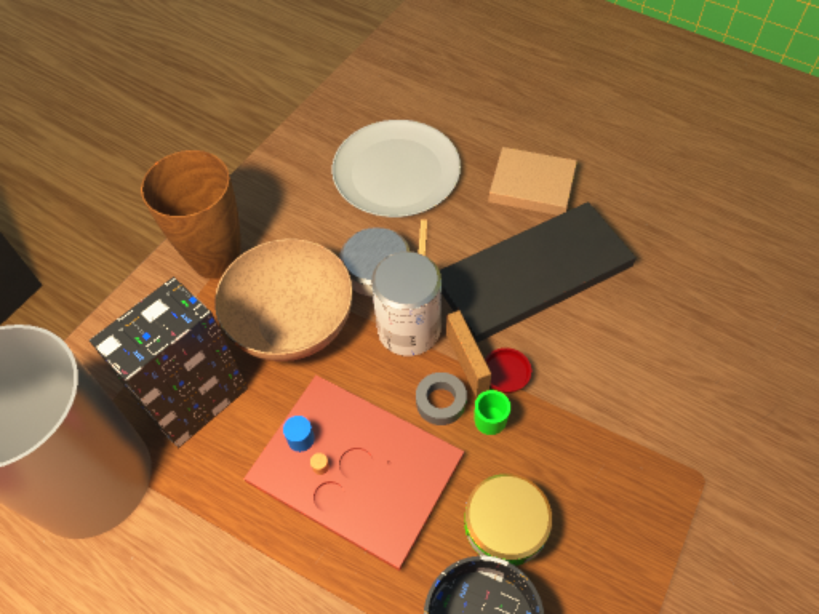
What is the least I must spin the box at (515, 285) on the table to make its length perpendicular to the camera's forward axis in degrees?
28
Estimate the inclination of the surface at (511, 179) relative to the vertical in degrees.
90
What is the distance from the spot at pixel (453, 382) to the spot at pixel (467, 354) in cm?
3.8
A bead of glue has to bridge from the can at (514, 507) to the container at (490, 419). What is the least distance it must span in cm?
5.4
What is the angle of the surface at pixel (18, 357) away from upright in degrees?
0
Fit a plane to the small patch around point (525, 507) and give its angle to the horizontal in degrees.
0
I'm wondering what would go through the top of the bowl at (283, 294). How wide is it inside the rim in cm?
15.0
